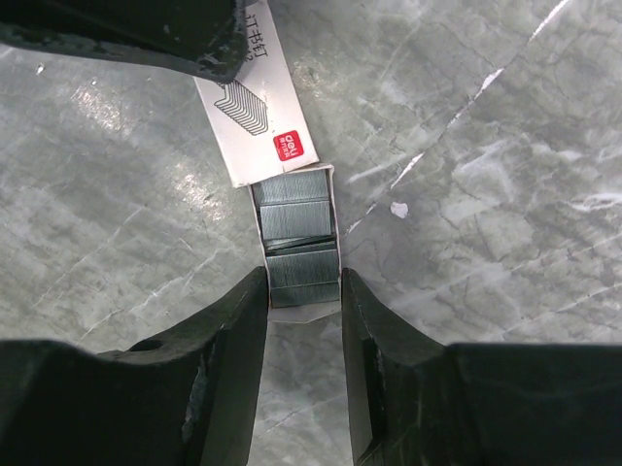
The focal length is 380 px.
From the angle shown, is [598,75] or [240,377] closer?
[240,377]

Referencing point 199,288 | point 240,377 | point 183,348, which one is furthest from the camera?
point 199,288

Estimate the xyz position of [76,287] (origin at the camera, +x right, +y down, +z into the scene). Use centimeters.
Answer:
(-9.9, 2.3, 15.6)

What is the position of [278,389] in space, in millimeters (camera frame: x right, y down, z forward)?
(-17, 68, 163)

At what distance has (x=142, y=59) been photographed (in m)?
0.088

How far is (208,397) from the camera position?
7.0cm

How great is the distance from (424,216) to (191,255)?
9.2 cm

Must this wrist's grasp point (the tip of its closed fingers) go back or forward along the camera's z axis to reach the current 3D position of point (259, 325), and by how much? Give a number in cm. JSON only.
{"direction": "back", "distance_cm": 2.8}

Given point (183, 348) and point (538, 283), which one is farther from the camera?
point (538, 283)

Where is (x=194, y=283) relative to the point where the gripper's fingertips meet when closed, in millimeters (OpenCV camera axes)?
(-44, 3, 5)

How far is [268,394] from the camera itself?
163 mm

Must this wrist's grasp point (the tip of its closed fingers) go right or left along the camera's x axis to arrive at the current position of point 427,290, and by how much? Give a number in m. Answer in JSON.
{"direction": "right", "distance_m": 0.049}

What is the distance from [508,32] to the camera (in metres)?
0.133

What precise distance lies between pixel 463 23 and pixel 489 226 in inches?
2.92

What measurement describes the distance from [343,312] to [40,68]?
0.141 m

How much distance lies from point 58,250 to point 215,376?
118mm

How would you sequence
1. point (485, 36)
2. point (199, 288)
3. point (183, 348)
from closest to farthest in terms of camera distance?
point (183, 348) < point (485, 36) < point (199, 288)

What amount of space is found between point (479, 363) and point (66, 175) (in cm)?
16.2

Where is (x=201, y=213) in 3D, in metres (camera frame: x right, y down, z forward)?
(-0.045, -0.007, 0.148)

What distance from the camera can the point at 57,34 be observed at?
65 mm

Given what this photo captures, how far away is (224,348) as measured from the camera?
0.262 ft

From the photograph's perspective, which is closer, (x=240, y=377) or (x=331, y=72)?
(x=240, y=377)

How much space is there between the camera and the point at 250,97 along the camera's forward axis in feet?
0.418

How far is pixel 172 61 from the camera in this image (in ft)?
0.314

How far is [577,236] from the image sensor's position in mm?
147

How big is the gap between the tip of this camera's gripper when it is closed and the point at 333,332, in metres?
0.027

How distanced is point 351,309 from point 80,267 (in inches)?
4.59
